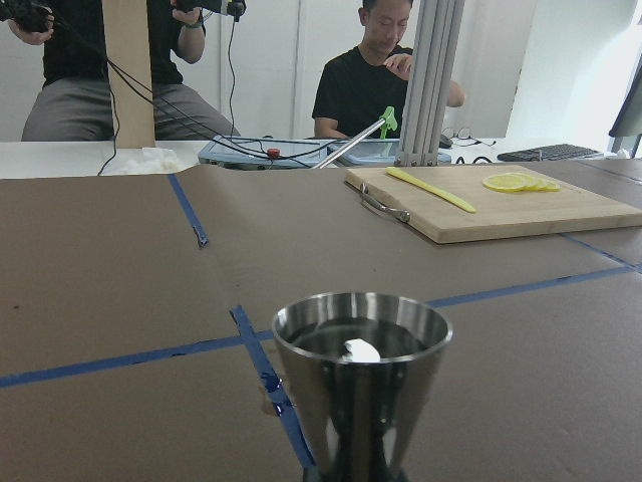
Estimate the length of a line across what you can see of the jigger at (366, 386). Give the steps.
Physical span ≈ 3.9 cm
Endpoints: (285, 386), (430, 386)
Apparent span = 430 - 285 = 145 px
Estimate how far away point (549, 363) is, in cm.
31.7
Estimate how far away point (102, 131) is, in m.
1.371
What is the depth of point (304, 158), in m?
1.097
